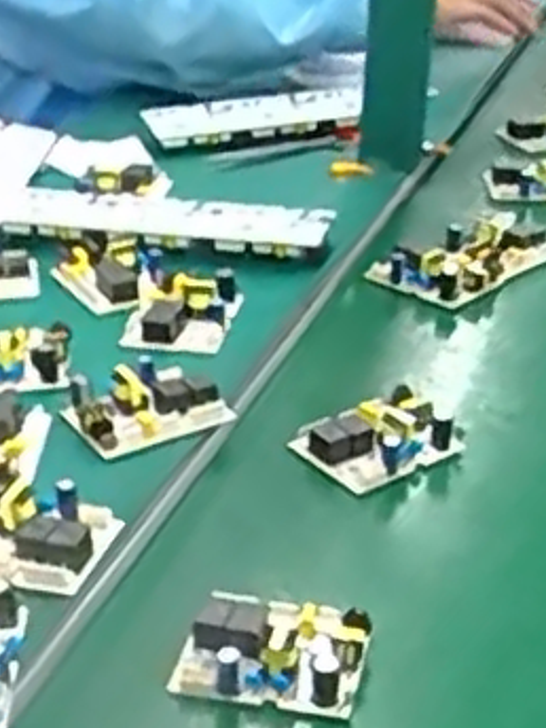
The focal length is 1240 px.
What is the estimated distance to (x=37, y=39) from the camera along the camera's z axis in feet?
4.550

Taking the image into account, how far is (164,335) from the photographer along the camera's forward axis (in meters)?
0.813

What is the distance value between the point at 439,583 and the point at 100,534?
0.568 ft

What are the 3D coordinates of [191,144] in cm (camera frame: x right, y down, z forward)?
(-7.1, -19.2, 116.7)

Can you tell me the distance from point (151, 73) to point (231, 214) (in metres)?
0.391

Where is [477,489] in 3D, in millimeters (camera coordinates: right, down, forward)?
(118, 72, 709)

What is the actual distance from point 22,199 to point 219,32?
1.103ft

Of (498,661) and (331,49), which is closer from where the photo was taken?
(498,661)

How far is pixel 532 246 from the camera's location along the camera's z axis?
97.6 cm

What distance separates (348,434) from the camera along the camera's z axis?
709 millimetres

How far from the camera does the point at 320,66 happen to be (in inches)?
50.87

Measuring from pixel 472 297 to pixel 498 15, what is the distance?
0.599 m

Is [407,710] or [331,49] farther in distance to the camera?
[331,49]

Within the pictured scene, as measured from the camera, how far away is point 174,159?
1.138 meters

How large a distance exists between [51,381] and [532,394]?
12.08 inches

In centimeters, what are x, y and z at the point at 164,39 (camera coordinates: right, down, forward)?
(-10.3, -30.9, 128.0)

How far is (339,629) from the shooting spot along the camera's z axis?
553mm

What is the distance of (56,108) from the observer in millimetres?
1397

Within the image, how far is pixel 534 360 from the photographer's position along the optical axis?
85.2 cm

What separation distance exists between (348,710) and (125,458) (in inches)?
9.42
